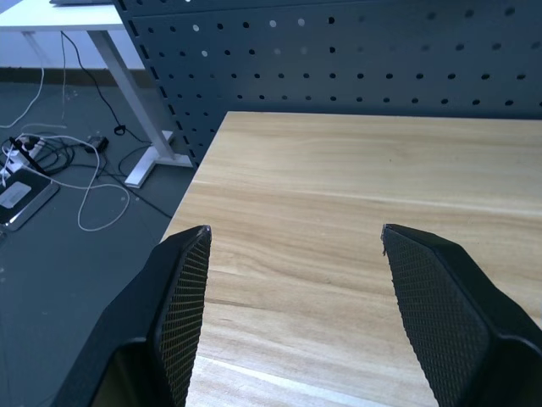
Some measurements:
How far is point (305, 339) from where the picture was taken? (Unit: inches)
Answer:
8.5 in.
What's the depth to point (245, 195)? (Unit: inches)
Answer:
The camera is 12.1 in from point (245, 195).
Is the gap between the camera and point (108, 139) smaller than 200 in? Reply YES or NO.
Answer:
YES
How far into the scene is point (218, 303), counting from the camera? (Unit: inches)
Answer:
I'd say 9.6 in.
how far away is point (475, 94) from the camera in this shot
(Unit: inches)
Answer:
The camera is 11.4 in from point (475, 94).
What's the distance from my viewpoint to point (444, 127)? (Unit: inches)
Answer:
Approximately 12.1 in.
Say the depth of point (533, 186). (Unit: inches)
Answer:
Point (533, 186) sits about 9.9 in away.
